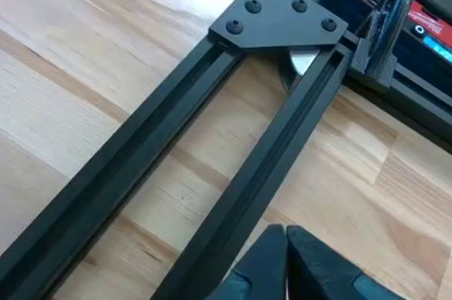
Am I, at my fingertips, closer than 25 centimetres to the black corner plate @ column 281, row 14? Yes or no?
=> Yes.
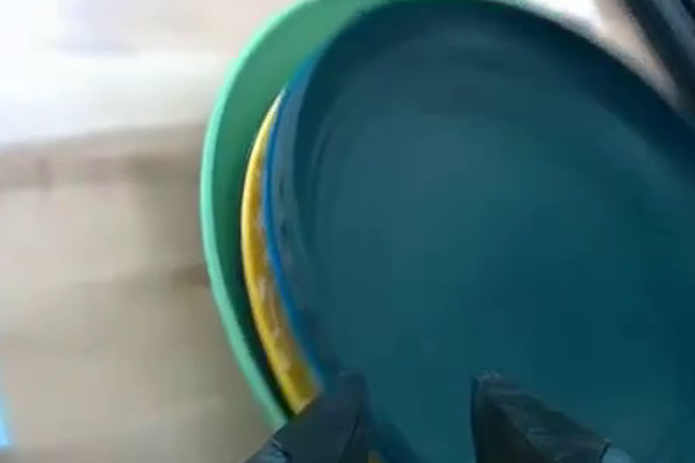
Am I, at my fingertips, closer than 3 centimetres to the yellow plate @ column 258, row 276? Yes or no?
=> No.
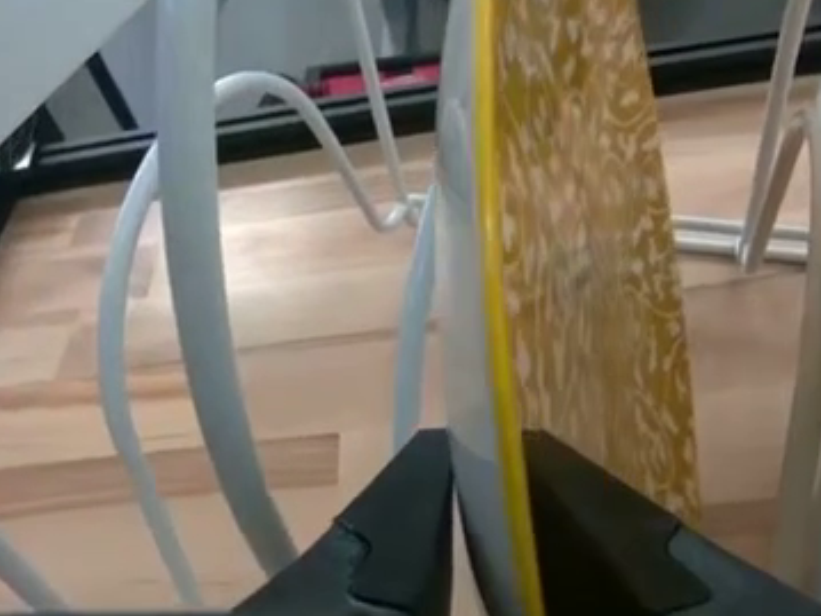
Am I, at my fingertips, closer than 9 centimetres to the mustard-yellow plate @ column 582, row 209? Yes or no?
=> Yes.
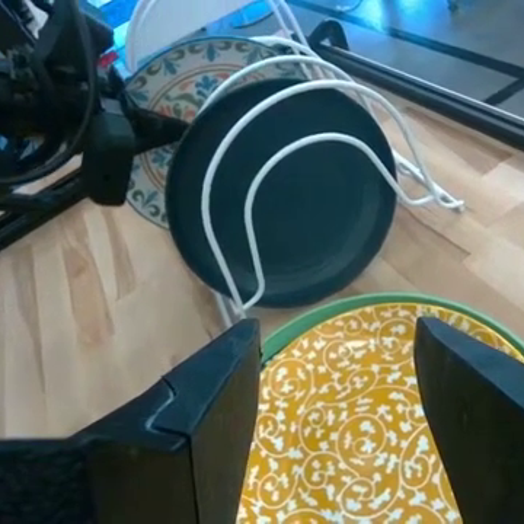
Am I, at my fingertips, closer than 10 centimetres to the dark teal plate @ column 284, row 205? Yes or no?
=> No.
